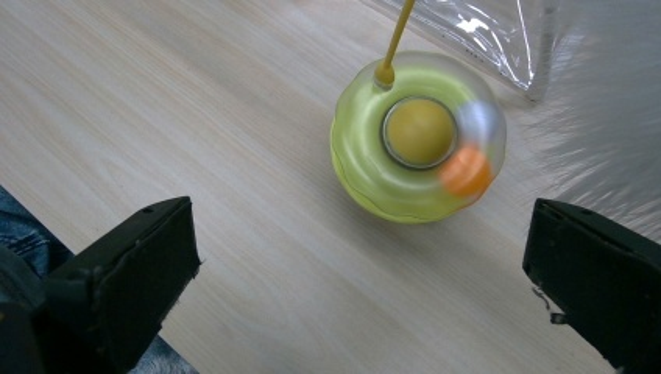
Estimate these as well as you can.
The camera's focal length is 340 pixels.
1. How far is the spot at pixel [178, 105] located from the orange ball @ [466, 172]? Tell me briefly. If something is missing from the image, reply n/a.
Approximately 19.9 centimeters.
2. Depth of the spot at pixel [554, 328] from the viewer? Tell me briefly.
The camera is 19.5 centimeters from the spot at pixel [554, 328].
